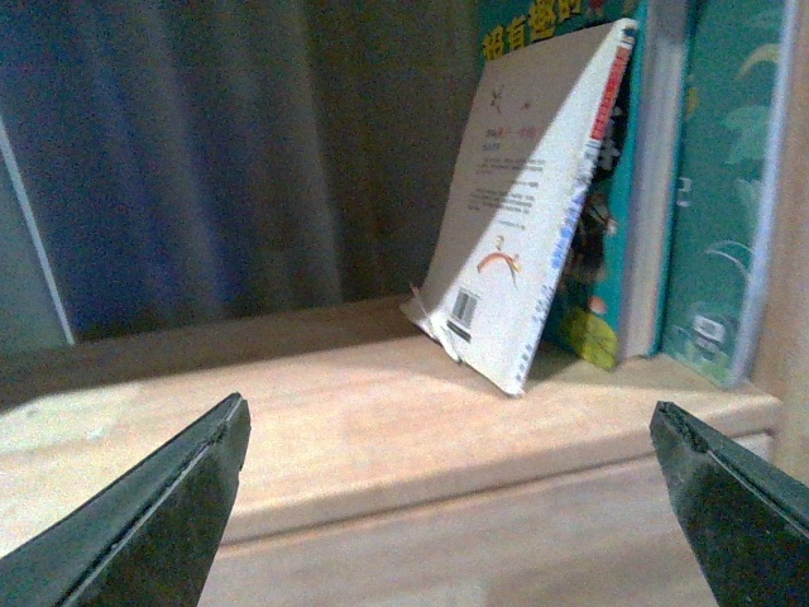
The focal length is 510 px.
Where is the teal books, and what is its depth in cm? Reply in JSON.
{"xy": [708, 190], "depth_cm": 27.0}
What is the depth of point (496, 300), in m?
0.314
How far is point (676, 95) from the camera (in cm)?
27.3
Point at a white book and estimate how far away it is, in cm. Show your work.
Location: (525, 215)
Edges: (460, 361), (564, 36)
Apparent size = sqrt((564 - 460)^2 + (361 - 36)^2) = 341 px
Actual size ≈ 20.4 cm
Depth = focal length * actual size / apparent size = 510 * 20.4 / 341 = 30.5 cm
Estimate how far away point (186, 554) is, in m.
0.078
